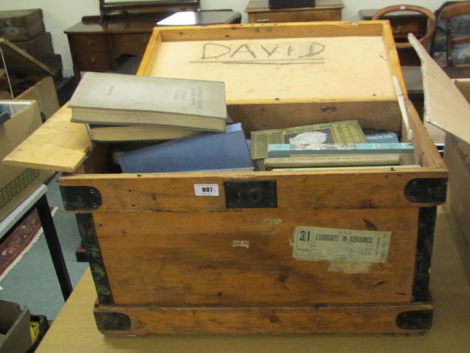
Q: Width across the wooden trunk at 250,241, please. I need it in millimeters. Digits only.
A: 551
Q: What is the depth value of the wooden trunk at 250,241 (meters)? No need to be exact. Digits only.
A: 1.07
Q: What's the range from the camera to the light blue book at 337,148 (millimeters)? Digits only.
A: 1110
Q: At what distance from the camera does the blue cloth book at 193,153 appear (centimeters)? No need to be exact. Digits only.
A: 115
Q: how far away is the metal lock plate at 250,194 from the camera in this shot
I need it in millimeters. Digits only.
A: 1024
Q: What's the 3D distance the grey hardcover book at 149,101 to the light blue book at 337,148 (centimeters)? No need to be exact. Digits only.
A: 30
